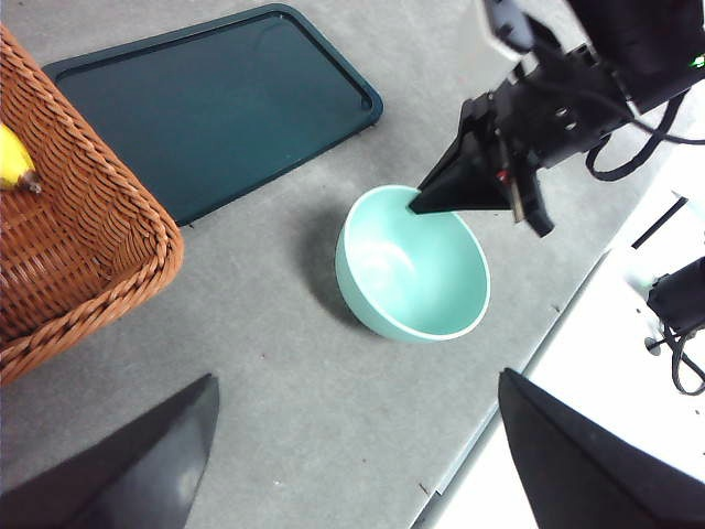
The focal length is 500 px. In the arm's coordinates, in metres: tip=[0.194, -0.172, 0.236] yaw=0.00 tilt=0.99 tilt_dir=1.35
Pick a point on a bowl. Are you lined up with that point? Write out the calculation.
Bowl: at (413, 266)
Spot straight below the gripper: (248, 513)
Offset right in the picture ~ 0.111 m
Offset up in the picture ~ 0.188 m
Picture right, in the arm's axes = (cos(yaw), sin(yaw)) = (cos(0.00), sin(0.00)) = (1.000, 0.000)
Picture up, in the arm's axes = (-sin(yaw), cos(yaw)) = (0.000, 1.000)
Move = offset right * picture right + offset up * picture up = 0.111 * (1.000, 0.000) + 0.188 * (0.000, 1.000) = (0.111, 0.188) m
Goal = tip + move = (0.194, -0.172) + (0.111, 0.188) = (0.305, 0.016) m
Length of the move = sqrt(0.111**2 + 0.188**2) = 0.218 m
Lined up (within 0.02 m)? 0.218 >= 0.02, so no
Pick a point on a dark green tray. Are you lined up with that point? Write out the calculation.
Dark green tray: at (210, 105)
Spot straight below the gripper: (248, 513)
Offset right in the picture ~ -0.073 m
Offset up in the picture ~ 0.307 m
Picture right, in the arm's axes = (cos(yaw), sin(yaw)) = (cos(0.00), sin(0.00)) = (1.000, 0.000)
Picture up, in the arm's axes = (-sin(yaw), cos(yaw)) = (0.000, 1.000)
Move = offset right * picture right + offset up * picture up = -0.073 * (1.000, 0.000) + 0.307 * (0.000, 1.000) = (-0.073, 0.307) m
Goal = tip + move = (0.194, -0.172) + (-0.073, 0.307) = (0.121, 0.135) m
Length of the move = sqrt((-0.073)**2 + 0.307**2) = 0.316 m
Lined up (within 0.02 m)? 0.316 >= 0.02, so no
